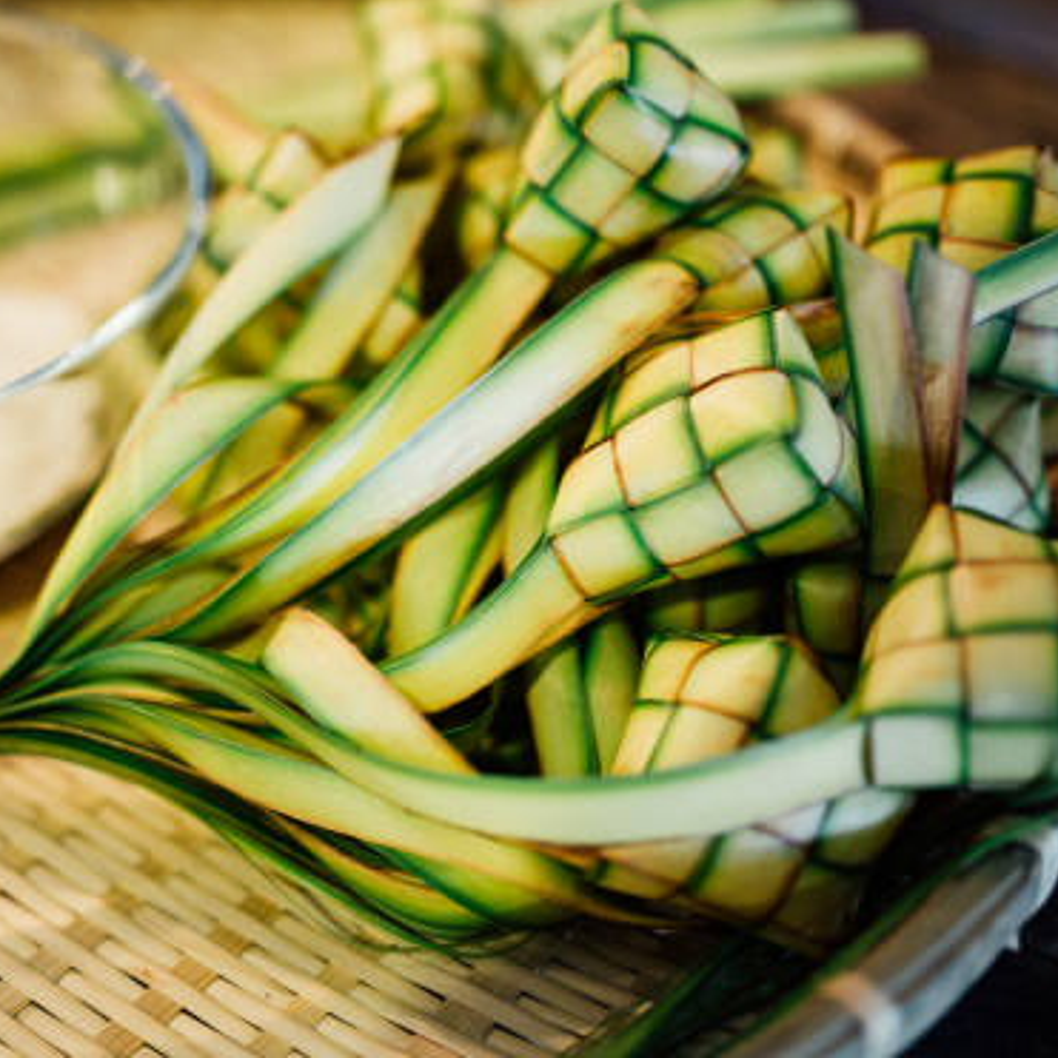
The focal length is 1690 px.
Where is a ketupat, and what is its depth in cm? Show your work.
Position in the image: (765, 854)
Edges: (685, 637), (808, 945)
Size in pixels = sqrt((808 - 685)^2 + (945 - 637)^2) = 332 px
Real size ≈ 7.8 cm
Depth = focal length * real size / size in pixels = 1690 * 7.8 / 332 = 39.7 cm
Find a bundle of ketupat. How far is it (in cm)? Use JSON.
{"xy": [574, 534], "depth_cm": 42.9}
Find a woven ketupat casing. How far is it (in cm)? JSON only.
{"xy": [1022, 660], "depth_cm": 36.2}
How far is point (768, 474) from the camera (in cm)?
40.0
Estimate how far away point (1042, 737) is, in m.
0.360
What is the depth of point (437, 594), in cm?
47.8
